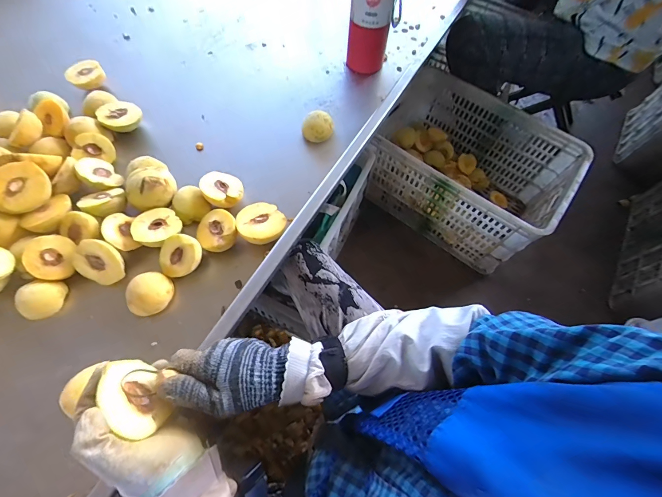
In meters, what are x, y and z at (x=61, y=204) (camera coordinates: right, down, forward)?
(-0.440, -0.071, 0.520)

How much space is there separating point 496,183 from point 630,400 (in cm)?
109.0

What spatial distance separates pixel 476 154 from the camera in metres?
1.088

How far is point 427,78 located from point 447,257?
0.556m

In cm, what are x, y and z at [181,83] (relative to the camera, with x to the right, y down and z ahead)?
(-33.1, -36.5, 70.7)

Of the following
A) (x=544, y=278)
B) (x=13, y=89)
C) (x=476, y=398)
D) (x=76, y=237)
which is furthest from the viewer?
(x=544, y=278)

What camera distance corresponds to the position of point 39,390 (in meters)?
0.422

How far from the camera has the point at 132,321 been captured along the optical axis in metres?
0.480

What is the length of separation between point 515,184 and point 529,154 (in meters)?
0.114

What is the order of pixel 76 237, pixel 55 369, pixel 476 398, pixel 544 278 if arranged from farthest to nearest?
1. pixel 544 278
2. pixel 76 237
3. pixel 55 369
4. pixel 476 398

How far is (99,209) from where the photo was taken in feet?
1.676

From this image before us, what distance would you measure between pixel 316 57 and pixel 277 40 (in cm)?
11.3

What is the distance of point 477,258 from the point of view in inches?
37.74

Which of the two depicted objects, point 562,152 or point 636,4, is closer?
point 636,4

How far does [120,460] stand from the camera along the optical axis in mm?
243

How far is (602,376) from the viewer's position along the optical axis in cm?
20.1

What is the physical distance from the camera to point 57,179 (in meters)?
0.519

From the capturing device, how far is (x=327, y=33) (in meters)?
0.811

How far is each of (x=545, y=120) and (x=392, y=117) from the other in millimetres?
790

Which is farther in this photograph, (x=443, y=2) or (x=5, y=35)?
(x=443, y=2)

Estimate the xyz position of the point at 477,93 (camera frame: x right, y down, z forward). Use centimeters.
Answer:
(43.5, -46.0, 95.0)

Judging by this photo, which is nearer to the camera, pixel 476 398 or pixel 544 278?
pixel 476 398

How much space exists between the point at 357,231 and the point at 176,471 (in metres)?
0.828
